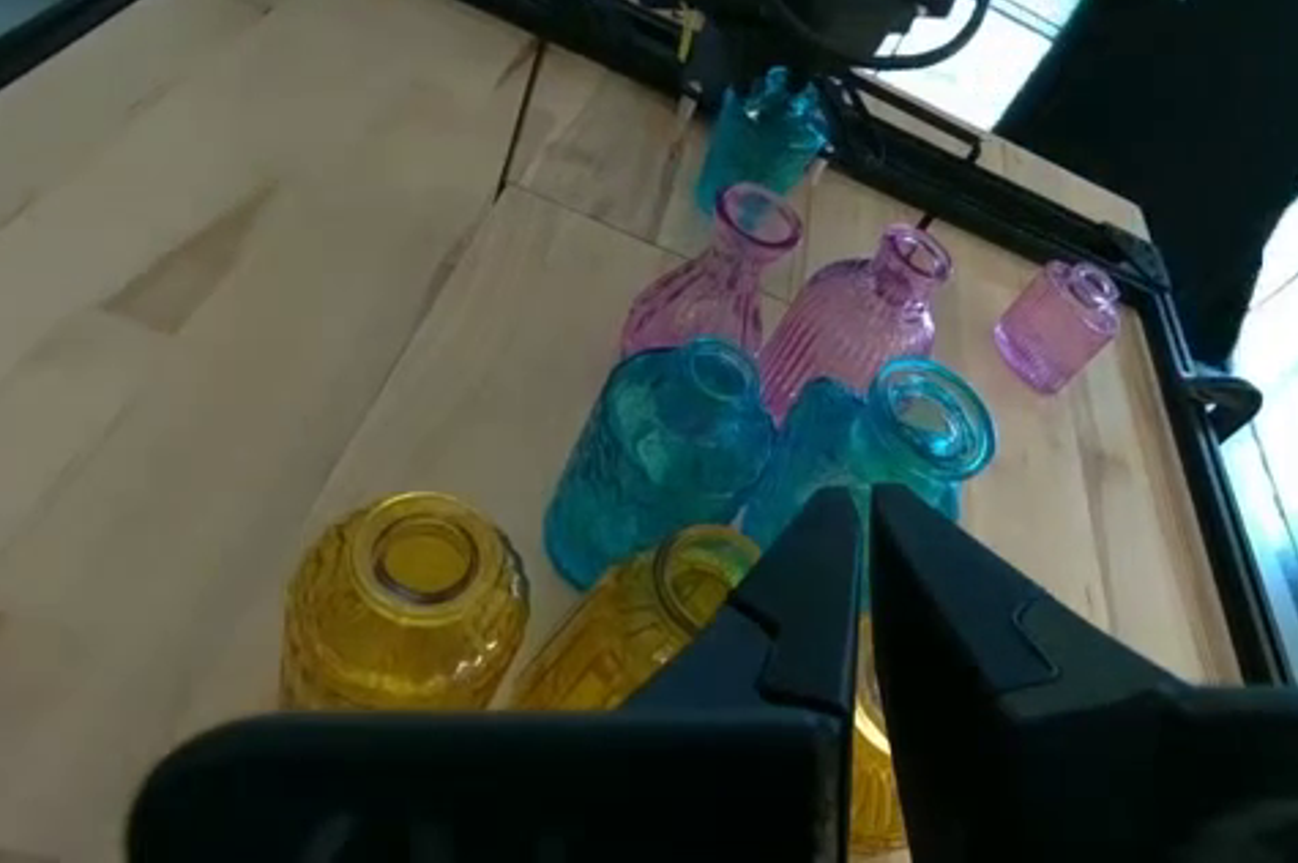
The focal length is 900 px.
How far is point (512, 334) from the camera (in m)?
0.40
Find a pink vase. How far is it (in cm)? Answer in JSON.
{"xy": [700, 301], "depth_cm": 36.0}
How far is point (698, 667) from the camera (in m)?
0.06
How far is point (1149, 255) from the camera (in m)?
0.79
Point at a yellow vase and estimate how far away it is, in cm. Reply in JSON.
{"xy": [411, 588], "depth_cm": 21.5}
